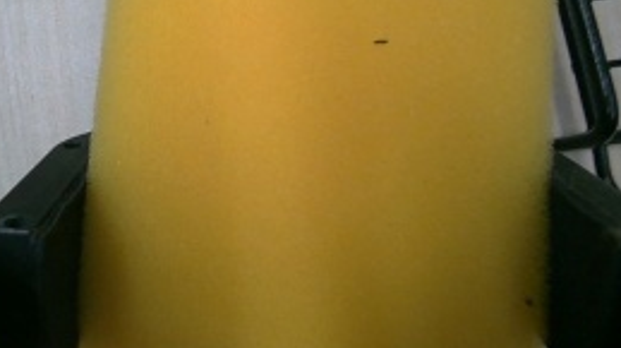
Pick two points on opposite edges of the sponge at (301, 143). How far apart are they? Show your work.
Physical size: about 6.8 cm
Endpoints: (95, 135), (550, 153)
Apparent size = sqrt((550 - 95)^2 + (153 - 135)^2) = 455 px
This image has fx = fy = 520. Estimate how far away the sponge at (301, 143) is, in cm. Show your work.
Distance = focal length * physical size / apparent size = 520 * 6.8 / 455 = 7.8 cm
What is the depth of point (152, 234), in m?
0.075
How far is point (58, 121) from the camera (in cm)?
16.0
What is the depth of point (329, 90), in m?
0.074
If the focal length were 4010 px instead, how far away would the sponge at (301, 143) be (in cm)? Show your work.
Distance = focal length * physical size / apparent size = 4010 * 6.8 / 455 = 59.9 cm
